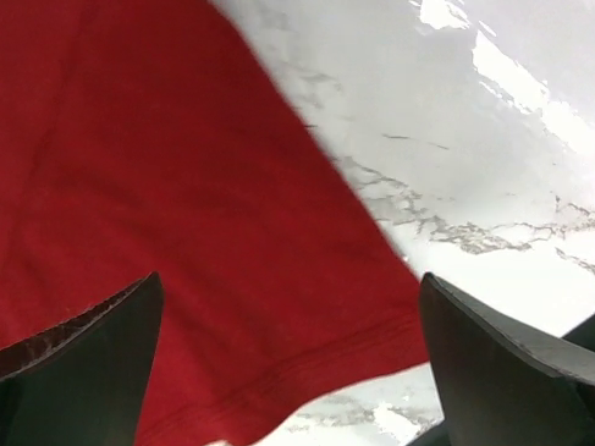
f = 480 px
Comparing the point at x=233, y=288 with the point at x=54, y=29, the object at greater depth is the point at x=233, y=288.
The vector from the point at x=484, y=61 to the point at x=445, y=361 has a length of 3 inches.
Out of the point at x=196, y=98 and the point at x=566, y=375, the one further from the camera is the point at x=196, y=98.
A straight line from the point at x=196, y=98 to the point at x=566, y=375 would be 5 inches long.
